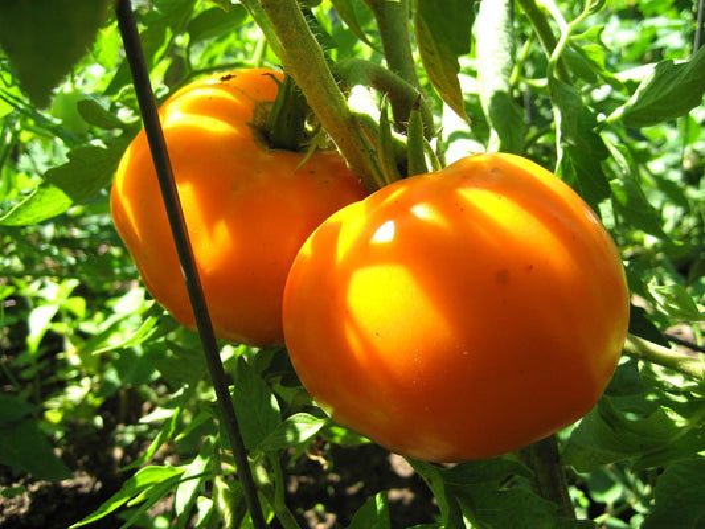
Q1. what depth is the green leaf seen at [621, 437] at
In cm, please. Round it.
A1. 32

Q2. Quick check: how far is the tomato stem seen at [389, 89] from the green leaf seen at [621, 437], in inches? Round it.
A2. 5

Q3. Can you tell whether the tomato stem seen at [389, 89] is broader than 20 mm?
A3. No

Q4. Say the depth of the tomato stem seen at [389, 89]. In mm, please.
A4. 303

